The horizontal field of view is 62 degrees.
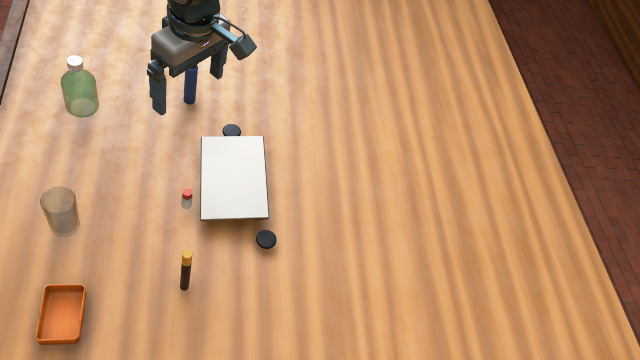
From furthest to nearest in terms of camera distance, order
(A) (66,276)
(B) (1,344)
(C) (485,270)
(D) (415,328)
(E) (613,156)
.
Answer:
(E) (613,156), (C) (485,270), (D) (415,328), (A) (66,276), (B) (1,344)

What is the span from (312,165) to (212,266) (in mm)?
323

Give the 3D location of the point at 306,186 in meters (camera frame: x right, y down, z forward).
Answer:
(-0.029, 0.014, 1.138)

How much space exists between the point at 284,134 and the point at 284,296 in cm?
38.3

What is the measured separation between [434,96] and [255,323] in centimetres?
77.0

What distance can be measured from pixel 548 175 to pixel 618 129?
1653 millimetres

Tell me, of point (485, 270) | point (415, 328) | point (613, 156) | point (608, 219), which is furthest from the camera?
point (613, 156)

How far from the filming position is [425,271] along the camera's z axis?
42.93 inches

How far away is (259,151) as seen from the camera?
110.7 centimetres

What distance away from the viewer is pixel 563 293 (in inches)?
44.98

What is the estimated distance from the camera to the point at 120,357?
0.861 m

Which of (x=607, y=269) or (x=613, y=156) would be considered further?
(x=613, y=156)

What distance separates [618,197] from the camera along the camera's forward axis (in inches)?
94.71

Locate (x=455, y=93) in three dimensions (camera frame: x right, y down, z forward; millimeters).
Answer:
(359, -229, 1423)

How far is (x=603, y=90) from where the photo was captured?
2.839 m

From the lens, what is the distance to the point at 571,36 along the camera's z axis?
3.059 meters

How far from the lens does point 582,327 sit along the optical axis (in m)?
1.106

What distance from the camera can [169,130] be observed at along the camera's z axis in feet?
3.719

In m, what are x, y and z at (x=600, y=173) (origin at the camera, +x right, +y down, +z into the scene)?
(1.289, -0.030, 2.467)

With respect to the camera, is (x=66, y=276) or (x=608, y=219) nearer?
(x=66, y=276)

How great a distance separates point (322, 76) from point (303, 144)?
229 mm

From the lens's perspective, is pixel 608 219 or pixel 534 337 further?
pixel 608 219

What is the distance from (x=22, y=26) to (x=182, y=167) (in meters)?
0.508
